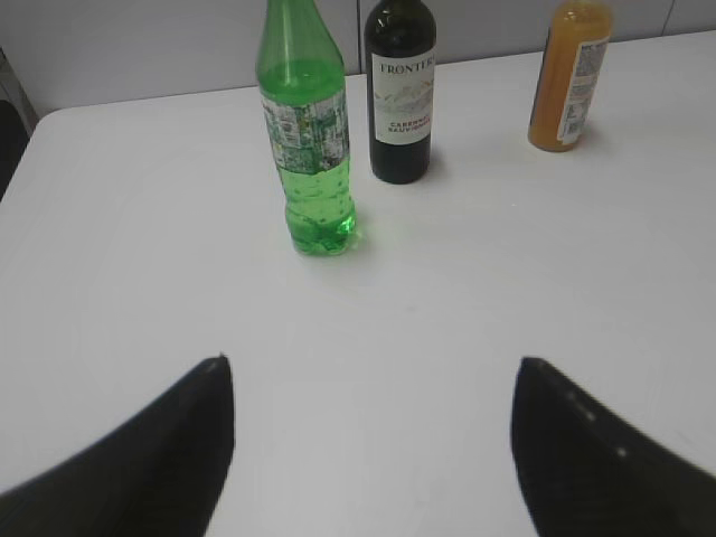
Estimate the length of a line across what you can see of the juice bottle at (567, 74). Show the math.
Real size ≈ 5.4 cm
Opposite edges: (541, 68), (596, 82)
Size in pixels = √((596 − 541)² + (82 − 68)²) = 57 px
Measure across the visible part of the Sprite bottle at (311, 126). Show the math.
Real size ≈ 6.0 cm
Opposite edges: (266, 130), (346, 124)
Size in pixels = √((346 − 266)² + (130 − 124)²) = 80 px
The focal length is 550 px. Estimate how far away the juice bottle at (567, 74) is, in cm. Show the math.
Distance = focal length × real size ÷ size in pixels = 550 × 5.4 ÷ 57 = 52.1 cm
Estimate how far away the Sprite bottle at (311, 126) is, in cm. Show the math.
Distance = focal length × real size ÷ size in pixels = 550 × 6.0 ÷ 80 = 41.2 cm
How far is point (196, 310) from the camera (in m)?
0.457
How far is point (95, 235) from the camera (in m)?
0.524
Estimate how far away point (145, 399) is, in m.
0.402
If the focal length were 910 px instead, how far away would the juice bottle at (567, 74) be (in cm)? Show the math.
Distance = focal length × real size ÷ size in pixels = 910 × 5.4 ÷ 57 = 86.2 cm
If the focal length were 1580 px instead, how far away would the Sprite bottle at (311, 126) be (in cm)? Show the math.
Distance = focal length × real size ÷ size in pixels = 1580 × 6.0 ÷ 80 = 118.5 cm
